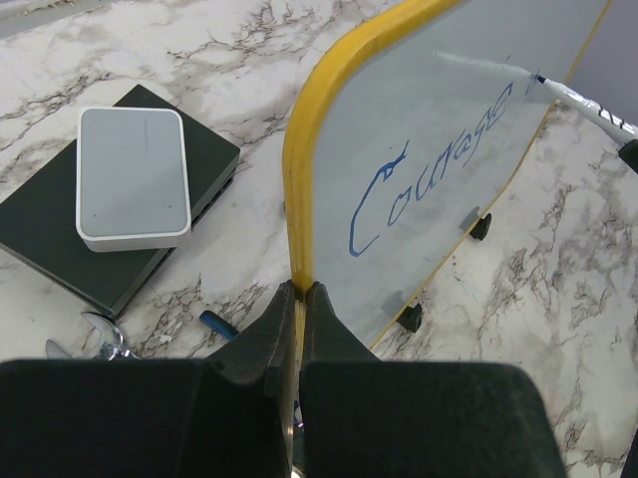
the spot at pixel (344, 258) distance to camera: 15.5 cm
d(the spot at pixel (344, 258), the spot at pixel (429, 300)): 25.5 cm
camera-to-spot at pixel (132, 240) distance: 25.7 cm
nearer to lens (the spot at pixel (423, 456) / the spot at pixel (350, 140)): the spot at pixel (423, 456)
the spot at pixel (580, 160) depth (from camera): 54.3 cm
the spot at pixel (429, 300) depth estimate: 38.6 cm
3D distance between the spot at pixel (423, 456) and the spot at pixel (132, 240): 26.4 cm
